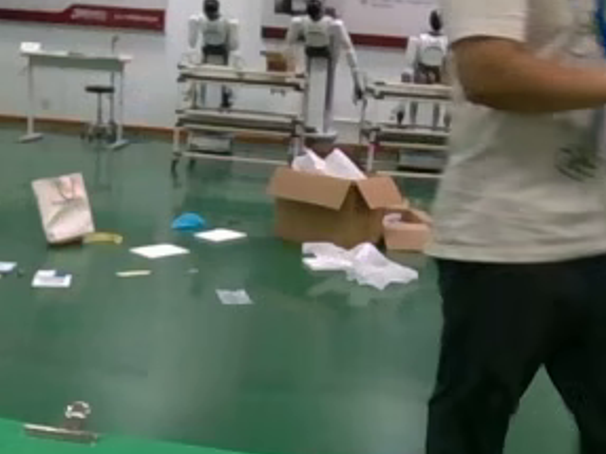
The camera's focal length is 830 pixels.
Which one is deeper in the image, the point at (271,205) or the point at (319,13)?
The point at (319,13).
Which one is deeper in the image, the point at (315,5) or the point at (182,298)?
The point at (315,5).
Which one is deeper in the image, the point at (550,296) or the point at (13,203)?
The point at (13,203).
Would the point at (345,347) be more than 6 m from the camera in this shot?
No.
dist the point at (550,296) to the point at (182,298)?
2.41 m.
